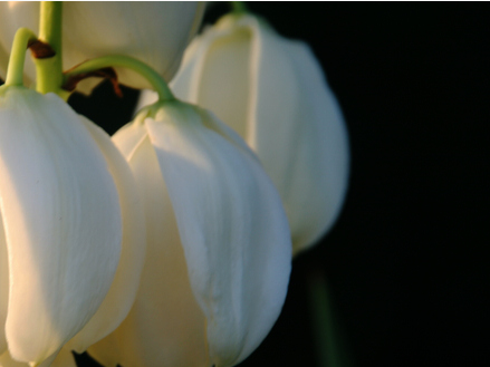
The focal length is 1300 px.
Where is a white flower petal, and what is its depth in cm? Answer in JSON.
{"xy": [50, 220], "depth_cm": 21.3}
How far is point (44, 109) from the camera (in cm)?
22.0
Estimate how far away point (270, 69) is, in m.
0.316
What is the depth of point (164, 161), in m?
0.231
